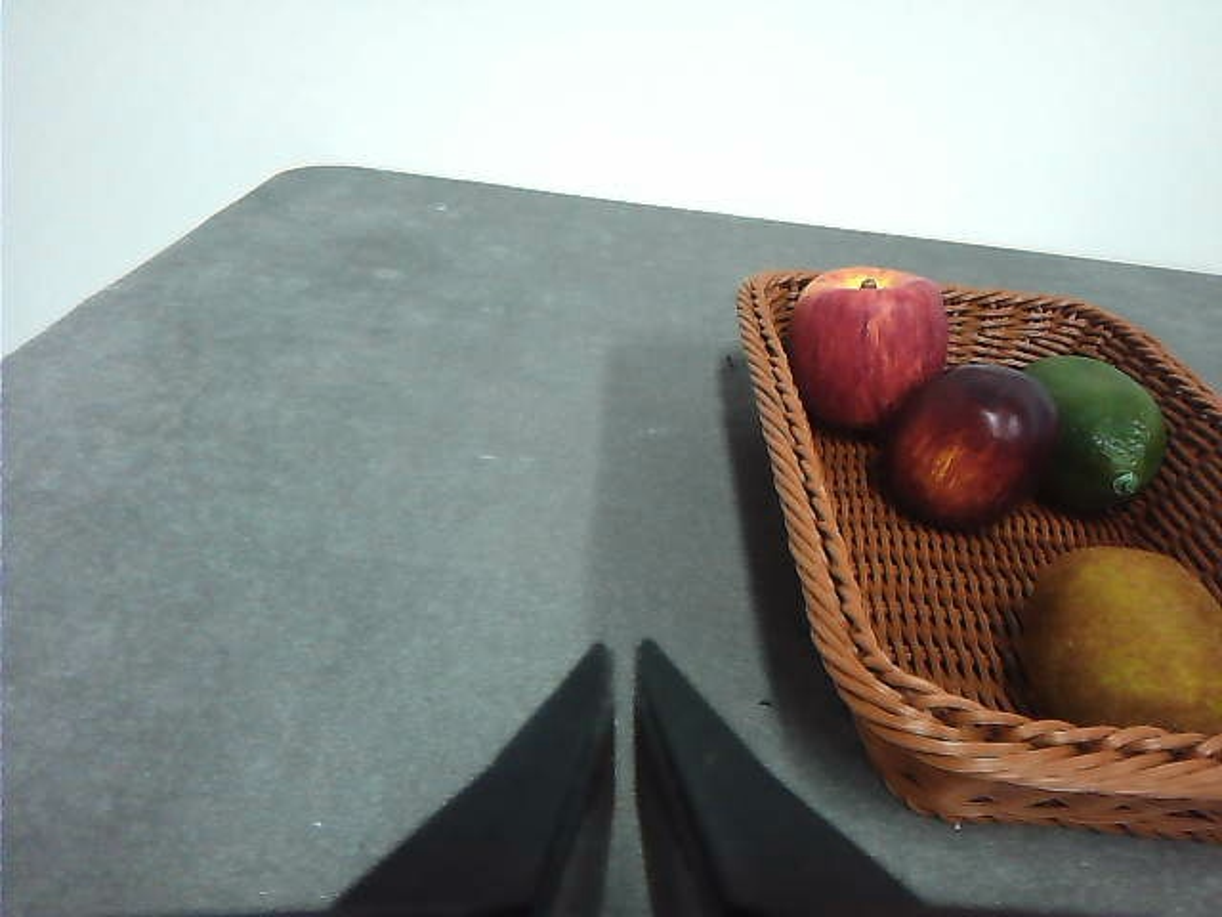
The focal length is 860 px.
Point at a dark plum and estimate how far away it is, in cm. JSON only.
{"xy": [965, 446], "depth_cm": 31.9}
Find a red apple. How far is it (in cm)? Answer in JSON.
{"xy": [869, 344], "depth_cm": 36.1}
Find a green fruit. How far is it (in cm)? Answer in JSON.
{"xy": [1098, 432], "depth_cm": 33.9}
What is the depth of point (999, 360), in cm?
43.8
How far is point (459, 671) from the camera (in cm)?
26.8
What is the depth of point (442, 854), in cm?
7.4
